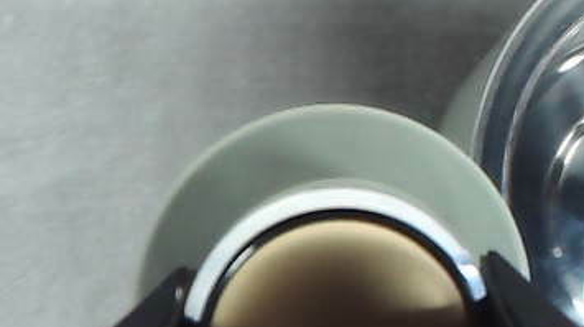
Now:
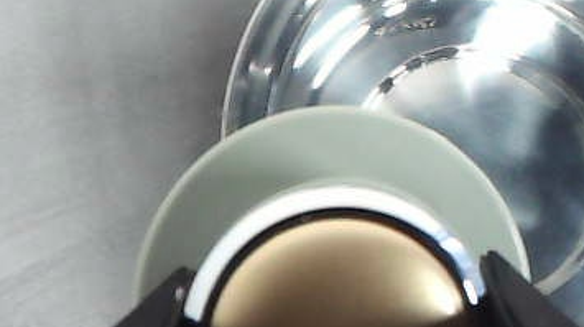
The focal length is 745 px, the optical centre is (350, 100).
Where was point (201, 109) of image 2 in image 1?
[396, 95]
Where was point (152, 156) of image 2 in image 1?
hidden
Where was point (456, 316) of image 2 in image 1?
moved
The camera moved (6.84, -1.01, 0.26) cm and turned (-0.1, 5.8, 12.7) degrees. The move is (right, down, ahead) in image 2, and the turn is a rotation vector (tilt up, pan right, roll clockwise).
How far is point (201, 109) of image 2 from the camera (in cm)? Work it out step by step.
Match in image 1: (396, 95)
Lens distortion: small
Corrected for the turn = (396, 95) rotated by (0.1, -5.8, -12.7) degrees = (319, 92)
Parallax in x = 319 - 201 = 118 px
Pixels from centre = 319 - 350 = -31 px
Depth = (focal length · move right - pixels from centre · move ahead) / parallax = (745 · 6.84 - (-31) · 0.26) / 118 = (5095.8 - (-8.06)) / 118 = 5103.86 / 118 = 43.3 cm
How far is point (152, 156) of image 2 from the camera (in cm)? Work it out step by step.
Match in image 1: hidden, so can't triangulate
Estimated depth ≈ 42.8 cm
